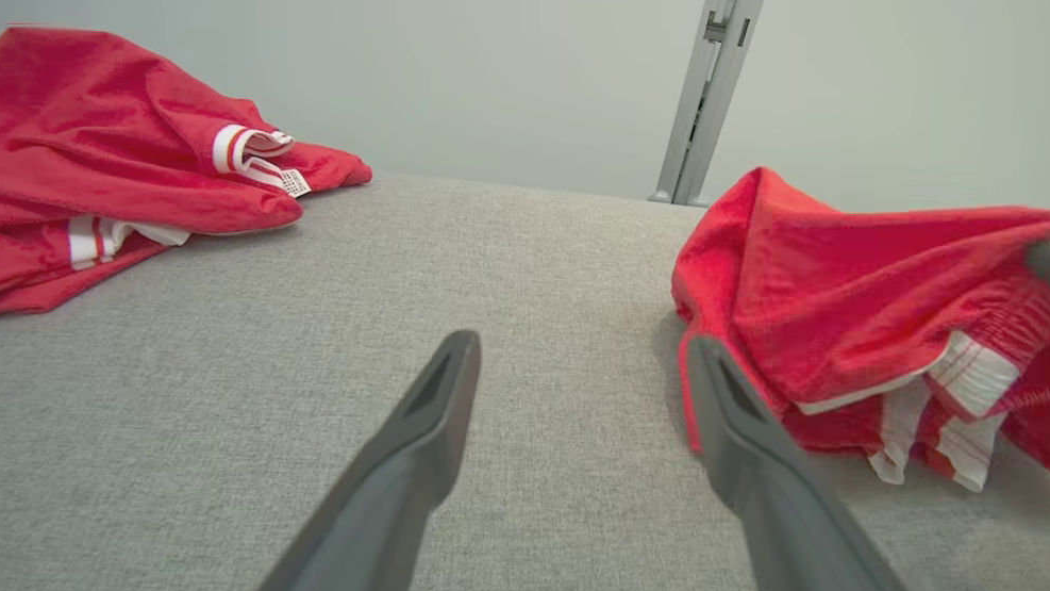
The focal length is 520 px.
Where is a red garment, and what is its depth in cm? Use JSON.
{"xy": [83, 157], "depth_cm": 27.0}
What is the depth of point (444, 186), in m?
0.438
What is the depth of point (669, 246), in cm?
39.4
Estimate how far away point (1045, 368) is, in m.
0.188
